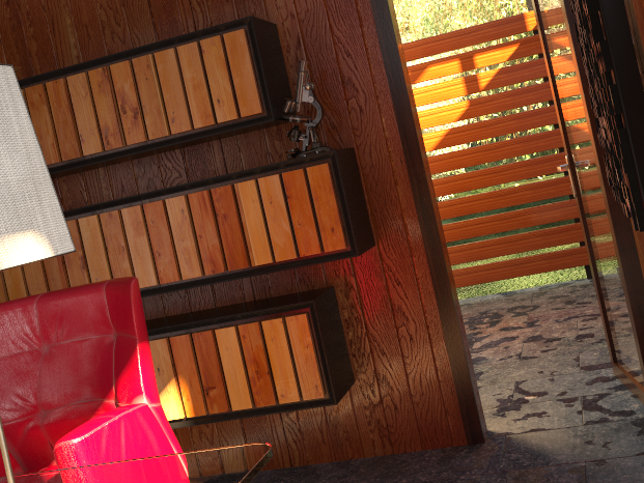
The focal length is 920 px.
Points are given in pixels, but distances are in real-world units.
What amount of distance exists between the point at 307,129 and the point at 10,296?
137cm

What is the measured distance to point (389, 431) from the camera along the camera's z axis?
3.66 meters

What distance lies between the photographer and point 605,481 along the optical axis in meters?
2.95

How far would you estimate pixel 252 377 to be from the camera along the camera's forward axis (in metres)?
3.43

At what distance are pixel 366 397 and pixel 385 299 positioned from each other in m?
0.40

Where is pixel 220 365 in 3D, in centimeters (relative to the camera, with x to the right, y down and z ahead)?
(-38, 46, 347)

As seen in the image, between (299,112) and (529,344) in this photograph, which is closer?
(299,112)

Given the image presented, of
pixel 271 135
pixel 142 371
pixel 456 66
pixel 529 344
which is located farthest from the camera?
pixel 456 66

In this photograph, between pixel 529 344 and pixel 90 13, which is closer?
pixel 90 13

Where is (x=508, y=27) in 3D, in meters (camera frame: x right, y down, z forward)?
(1.32, -1.52, 6.46)

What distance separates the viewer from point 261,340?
3.40 m

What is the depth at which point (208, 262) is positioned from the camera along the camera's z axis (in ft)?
11.2

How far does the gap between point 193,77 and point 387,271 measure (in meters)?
1.05

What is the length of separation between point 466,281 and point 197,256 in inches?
145

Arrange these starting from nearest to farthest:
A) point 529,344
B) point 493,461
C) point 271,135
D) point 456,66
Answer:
point 493,461 < point 271,135 < point 529,344 < point 456,66

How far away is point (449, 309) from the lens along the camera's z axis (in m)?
3.53

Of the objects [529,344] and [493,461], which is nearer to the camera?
[493,461]

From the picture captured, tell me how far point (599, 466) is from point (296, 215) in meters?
1.32

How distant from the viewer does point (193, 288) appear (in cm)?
379

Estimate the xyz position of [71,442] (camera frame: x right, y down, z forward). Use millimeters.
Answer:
(-575, 458, 2131)

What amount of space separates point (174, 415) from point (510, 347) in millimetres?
2171

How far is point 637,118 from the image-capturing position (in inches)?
60.0

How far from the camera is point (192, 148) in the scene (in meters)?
3.72
